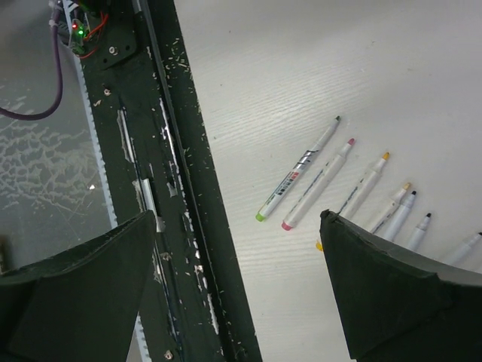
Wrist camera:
Prompt: How far would my fingertips travel in a straight line to get to the white marker at (334,166) (centimeters)? Use a full sentence.
Response: The gap from the gripper tips to the white marker at (334,166) is around 16.1cm.

